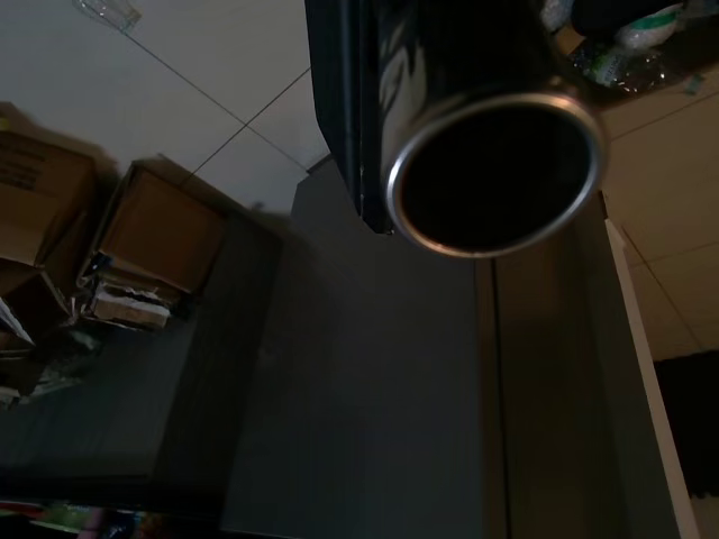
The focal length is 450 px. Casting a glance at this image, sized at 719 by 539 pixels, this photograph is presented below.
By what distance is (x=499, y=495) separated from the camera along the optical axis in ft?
1.643

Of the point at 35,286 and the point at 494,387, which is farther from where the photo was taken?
the point at 35,286

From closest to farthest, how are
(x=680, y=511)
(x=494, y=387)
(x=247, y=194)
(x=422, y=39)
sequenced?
(x=422, y=39) < (x=494, y=387) < (x=680, y=511) < (x=247, y=194)

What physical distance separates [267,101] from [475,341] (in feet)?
2.143

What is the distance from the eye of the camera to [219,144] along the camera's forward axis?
1.017 m

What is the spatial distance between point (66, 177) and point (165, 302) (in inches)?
14.03

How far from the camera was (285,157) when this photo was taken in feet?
3.410

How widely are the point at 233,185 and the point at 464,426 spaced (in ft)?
2.822

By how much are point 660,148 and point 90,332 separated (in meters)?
1.536

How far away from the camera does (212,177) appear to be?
111.5cm

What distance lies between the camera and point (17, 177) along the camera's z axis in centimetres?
95.7

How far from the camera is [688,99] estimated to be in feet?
2.567

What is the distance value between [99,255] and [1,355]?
0.321 metres

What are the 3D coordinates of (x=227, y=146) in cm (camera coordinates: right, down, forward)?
(-30.5, -29.9, 102.4)

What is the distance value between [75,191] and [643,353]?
129.8cm

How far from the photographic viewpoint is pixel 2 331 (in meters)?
0.984

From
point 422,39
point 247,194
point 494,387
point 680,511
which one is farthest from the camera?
point 247,194

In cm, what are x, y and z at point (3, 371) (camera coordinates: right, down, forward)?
(-86.4, 23.1, 106.9)

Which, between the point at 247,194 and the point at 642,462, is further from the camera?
the point at 247,194

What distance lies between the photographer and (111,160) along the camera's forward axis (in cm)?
109.0

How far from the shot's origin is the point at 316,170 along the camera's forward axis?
106.2 centimetres

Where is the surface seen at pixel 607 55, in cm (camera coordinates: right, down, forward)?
(37.7, -33.6, 67.0)

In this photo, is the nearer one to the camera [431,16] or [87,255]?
[431,16]
